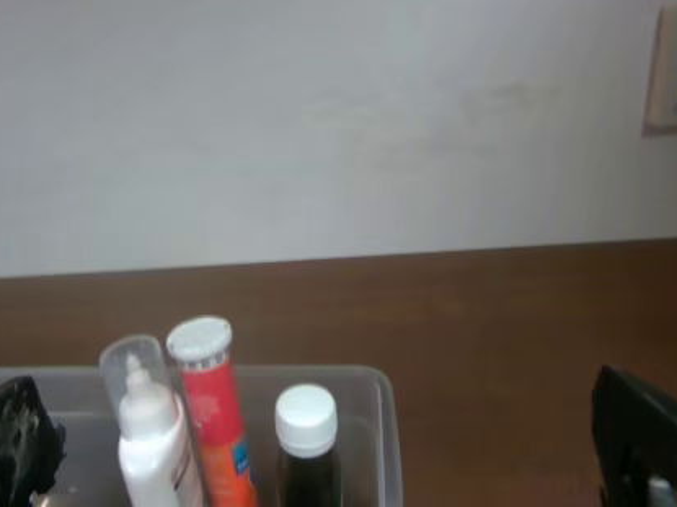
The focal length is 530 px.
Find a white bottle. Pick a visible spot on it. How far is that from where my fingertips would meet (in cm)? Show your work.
Where the fingertips would meet: at (295, 405), depth ≈ 9.5 cm
White bottle: at (155, 452), depth ≈ 25.7 cm
Ahead = object depth - fingertip depth = 25.7 - 9.5 = 16.2 cm
Right of the fingertips ≈ -6.9 cm
Down from the fingertips ≈ 8.3 cm
Straight-line distance = √(ahead² + right² + down²) = √(16.2² + (-6.9)² + 8.3²) = 19.5 cm
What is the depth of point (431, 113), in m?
0.589
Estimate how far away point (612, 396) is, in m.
0.084
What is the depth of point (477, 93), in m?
0.577
